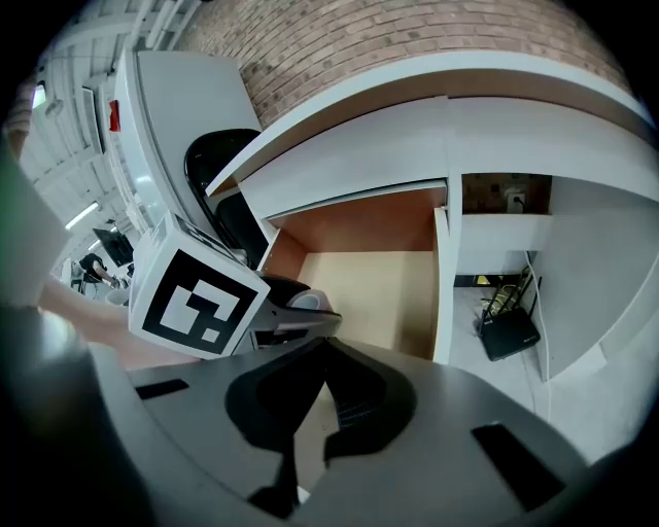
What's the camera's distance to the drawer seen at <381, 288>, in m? About 0.249 m.
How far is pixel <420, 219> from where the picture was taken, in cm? Estimated at 18.4 cm.
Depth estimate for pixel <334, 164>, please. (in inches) Somewhere near 6.4 in.
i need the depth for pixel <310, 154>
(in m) 0.165 m.
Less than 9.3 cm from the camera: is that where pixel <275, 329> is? No.
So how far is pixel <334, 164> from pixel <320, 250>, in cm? Straight line: 20.6 cm.
